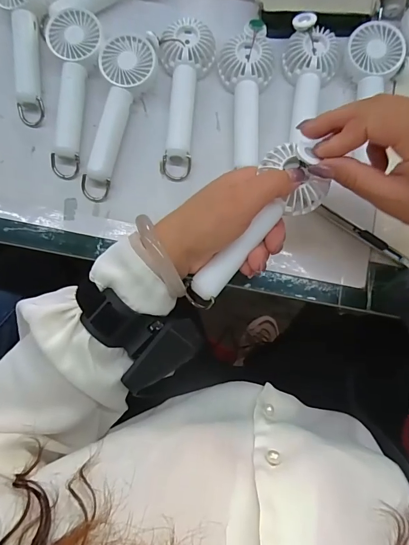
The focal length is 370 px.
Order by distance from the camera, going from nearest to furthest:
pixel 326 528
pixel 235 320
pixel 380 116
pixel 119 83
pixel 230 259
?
pixel 326 528 < pixel 380 116 < pixel 230 259 < pixel 119 83 < pixel 235 320

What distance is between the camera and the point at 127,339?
0.286 m

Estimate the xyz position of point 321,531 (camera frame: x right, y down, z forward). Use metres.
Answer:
(0.063, 0.138, 0.197)

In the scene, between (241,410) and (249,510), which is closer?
(249,510)

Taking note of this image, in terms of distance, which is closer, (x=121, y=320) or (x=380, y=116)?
(x=380, y=116)

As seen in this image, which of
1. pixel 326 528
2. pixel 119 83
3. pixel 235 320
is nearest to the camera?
pixel 326 528

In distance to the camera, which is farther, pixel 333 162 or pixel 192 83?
pixel 192 83

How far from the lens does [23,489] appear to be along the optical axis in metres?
0.191

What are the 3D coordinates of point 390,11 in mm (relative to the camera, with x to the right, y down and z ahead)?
(199, -280, 396)

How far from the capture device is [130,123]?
38.7 cm

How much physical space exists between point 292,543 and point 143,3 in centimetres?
50.6

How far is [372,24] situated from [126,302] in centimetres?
36.8

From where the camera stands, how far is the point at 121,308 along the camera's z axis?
271 millimetres

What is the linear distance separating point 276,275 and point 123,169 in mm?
193

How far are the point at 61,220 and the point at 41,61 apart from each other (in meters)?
0.174

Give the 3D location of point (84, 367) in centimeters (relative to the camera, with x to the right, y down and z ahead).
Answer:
(-8.9, 7.0, 27.4)

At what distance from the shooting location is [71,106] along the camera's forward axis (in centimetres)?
37.5

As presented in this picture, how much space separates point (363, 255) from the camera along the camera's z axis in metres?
0.373

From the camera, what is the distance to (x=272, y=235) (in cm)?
29.9

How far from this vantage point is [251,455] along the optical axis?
0.243 metres

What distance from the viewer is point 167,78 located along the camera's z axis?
393mm

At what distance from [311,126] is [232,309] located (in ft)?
2.580

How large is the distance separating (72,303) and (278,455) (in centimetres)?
17.9
